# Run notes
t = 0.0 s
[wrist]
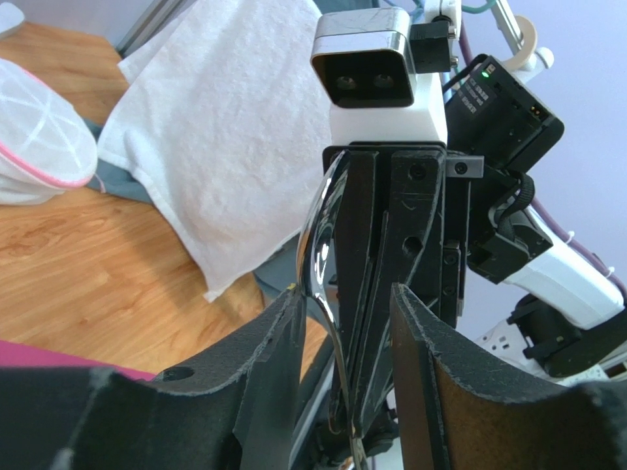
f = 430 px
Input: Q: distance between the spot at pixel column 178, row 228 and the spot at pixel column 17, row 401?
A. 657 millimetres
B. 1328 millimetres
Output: A
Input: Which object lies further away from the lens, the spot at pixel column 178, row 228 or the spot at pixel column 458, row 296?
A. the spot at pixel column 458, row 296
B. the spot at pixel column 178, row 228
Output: B
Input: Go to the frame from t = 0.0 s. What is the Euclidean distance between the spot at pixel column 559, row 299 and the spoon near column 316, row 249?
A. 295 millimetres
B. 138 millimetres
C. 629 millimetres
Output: A
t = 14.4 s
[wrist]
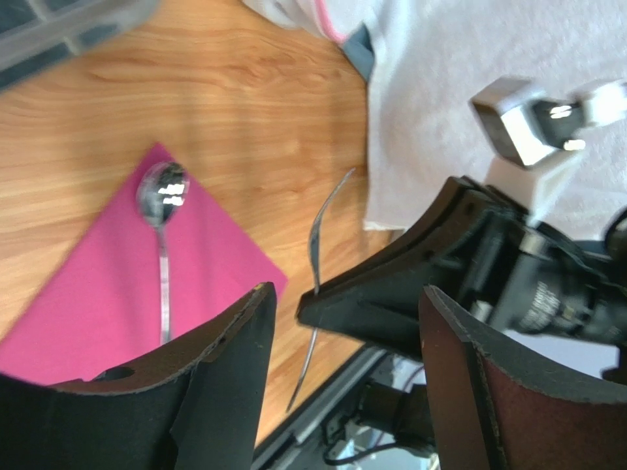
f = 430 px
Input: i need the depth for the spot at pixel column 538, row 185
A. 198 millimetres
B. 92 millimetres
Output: A
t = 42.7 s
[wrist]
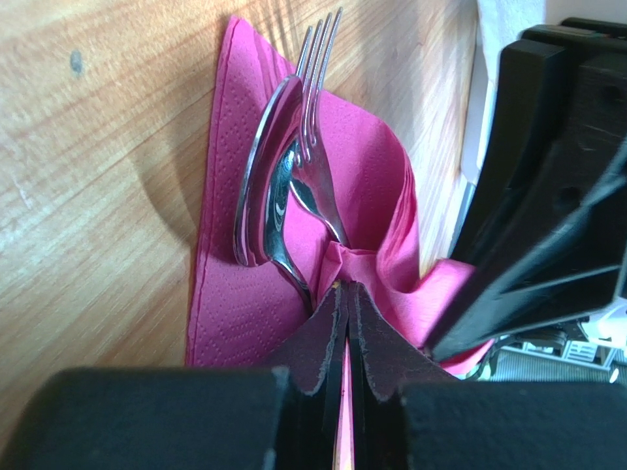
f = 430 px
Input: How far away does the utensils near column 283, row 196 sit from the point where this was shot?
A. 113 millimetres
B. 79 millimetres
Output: A
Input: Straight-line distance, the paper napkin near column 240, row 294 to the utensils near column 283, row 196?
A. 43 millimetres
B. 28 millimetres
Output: B
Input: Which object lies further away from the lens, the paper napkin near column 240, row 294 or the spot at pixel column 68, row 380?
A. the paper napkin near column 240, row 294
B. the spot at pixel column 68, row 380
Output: A
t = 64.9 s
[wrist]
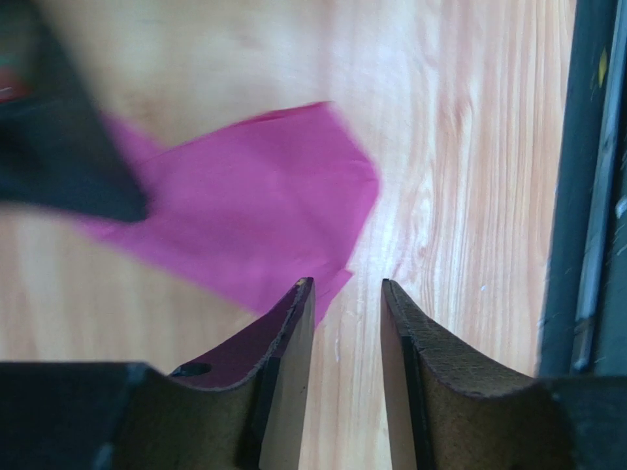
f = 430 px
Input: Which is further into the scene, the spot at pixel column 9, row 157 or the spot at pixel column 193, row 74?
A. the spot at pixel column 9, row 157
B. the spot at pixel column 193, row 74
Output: B
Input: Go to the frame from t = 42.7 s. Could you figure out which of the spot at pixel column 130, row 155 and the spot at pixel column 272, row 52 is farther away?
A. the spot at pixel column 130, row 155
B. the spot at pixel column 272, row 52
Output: B
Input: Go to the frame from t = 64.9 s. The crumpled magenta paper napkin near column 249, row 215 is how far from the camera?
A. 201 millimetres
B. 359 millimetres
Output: A
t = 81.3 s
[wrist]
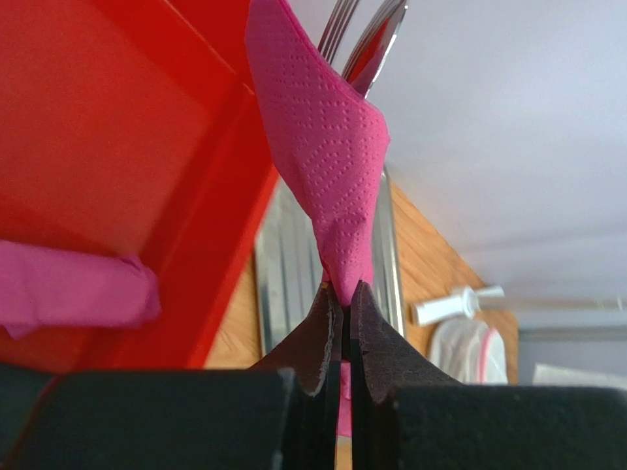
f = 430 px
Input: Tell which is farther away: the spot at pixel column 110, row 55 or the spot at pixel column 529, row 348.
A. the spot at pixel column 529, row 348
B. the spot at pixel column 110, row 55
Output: A
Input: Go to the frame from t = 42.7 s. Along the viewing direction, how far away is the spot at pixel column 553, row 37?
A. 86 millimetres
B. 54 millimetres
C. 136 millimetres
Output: C
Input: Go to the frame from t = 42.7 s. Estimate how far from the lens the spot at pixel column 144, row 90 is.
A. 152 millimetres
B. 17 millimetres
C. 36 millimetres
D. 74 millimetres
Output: D
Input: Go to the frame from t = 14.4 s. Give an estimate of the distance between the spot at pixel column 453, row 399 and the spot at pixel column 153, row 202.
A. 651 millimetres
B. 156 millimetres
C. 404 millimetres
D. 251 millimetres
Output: D
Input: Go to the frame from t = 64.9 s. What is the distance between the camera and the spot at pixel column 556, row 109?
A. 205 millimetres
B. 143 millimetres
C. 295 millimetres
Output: A
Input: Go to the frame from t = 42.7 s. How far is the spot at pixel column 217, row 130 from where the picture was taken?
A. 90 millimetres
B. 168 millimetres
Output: A
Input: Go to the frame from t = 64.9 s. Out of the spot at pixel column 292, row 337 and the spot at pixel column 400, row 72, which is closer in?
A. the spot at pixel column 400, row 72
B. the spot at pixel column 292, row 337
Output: B
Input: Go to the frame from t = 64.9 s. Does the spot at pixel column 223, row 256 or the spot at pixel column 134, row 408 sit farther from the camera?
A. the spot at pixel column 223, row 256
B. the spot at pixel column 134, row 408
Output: A
